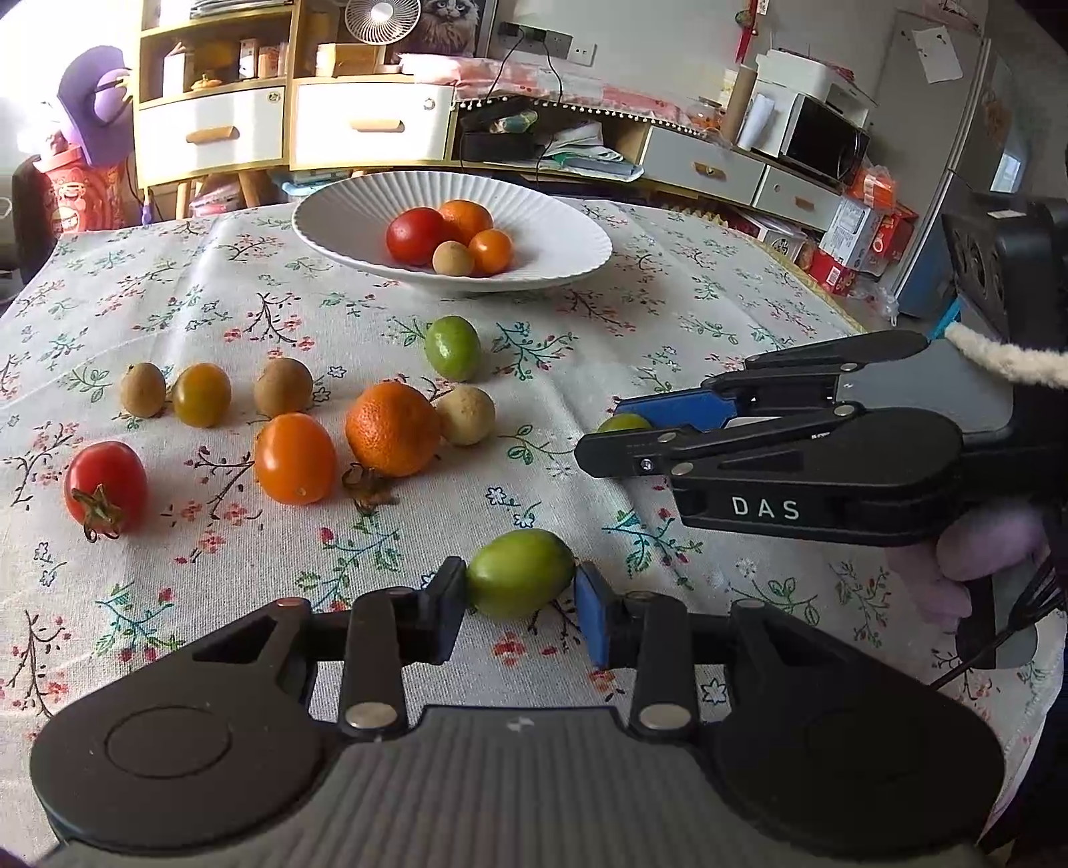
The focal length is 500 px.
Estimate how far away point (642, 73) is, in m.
1.169
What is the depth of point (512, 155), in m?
1.056
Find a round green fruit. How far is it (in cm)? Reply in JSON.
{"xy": [517, 573], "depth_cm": 13.7}
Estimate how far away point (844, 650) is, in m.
0.067
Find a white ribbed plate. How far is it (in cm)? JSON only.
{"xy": [342, 221], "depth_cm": 29.1}
